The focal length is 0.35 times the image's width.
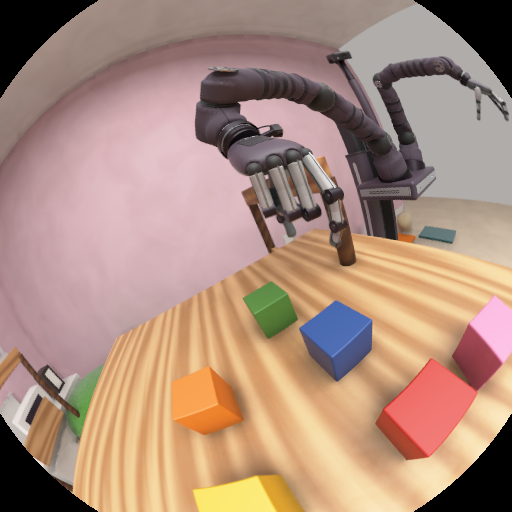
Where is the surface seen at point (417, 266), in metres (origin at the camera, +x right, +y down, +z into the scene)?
(0.273, 0.018, 0.220)

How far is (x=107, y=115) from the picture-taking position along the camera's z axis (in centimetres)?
75.5

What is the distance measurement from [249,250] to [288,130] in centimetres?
110.0

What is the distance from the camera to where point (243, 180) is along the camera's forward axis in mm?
1264

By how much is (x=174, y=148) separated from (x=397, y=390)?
1480 mm

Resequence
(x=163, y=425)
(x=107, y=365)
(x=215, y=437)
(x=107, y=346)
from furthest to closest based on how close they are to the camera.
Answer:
1. (x=107, y=346)
2. (x=107, y=365)
3. (x=163, y=425)
4. (x=215, y=437)

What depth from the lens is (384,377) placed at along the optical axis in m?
0.120

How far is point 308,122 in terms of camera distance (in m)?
1.332

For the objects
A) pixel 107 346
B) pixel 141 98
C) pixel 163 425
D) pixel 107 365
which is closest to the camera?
pixel 163 425

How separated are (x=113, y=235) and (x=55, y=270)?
722 mm

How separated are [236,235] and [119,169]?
1031 mm

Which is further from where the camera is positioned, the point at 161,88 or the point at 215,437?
the point at 161,88

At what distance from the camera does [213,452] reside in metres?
0.105

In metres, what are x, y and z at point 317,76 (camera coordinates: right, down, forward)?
(0.697, -2.036, 1.241)

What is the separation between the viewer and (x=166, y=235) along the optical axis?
1.156m

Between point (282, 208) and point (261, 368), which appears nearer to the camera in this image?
point (282, 208)

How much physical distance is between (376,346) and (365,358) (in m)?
0.020

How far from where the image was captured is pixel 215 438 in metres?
0.122

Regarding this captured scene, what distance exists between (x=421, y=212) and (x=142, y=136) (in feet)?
10.843

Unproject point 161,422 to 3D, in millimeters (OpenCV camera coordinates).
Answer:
(-130, 229, 148)

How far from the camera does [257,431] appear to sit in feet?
0.402

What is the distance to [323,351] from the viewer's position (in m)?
0.137

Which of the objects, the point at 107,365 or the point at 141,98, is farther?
the point at 141,98
